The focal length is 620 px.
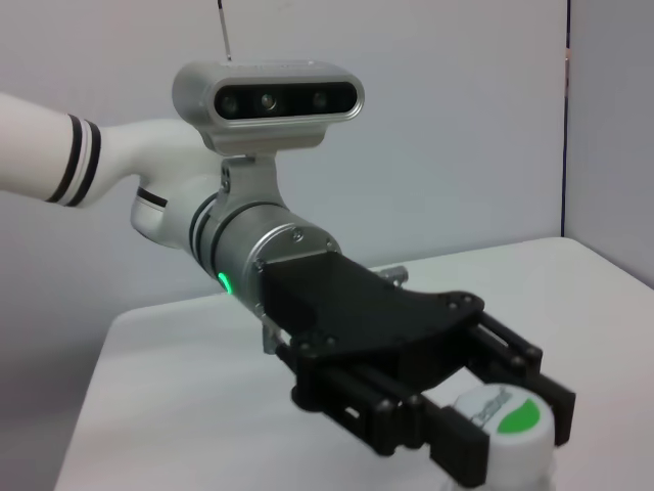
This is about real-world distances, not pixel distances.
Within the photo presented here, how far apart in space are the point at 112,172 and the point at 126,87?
297 mm

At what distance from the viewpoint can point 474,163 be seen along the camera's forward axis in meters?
0.79

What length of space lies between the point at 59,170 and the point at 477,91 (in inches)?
20.43

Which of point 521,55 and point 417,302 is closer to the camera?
point 417,302

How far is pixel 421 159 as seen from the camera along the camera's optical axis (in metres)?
0.77

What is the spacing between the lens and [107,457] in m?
0.50

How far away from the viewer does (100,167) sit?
1.330 ft

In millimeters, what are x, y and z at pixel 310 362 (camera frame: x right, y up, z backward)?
(-8, -38, -202)

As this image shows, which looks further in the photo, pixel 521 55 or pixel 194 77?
pixel 521 55

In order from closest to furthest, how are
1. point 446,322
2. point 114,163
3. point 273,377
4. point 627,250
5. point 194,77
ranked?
point 446,322
point 194,77
point 114,163
point 273,377
point 627,250

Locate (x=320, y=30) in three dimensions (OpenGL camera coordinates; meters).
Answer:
(-0.015, 0.240, -0.690)

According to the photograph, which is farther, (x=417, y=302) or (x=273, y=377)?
(x=273, y=377)

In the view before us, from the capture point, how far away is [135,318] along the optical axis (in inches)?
28.58

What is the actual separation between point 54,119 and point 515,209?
1.965ft

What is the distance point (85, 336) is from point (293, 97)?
23.26 inches

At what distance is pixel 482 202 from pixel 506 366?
622mm

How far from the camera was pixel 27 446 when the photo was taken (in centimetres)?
82.1

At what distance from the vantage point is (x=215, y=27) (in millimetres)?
666

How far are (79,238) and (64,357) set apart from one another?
162mm

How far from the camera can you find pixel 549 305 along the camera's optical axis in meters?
0.65

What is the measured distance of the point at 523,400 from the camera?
0.618 feet

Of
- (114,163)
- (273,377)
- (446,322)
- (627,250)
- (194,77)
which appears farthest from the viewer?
(627,250)

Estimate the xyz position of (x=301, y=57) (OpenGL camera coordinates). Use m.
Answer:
(-0.036, 0.212, -0.697)
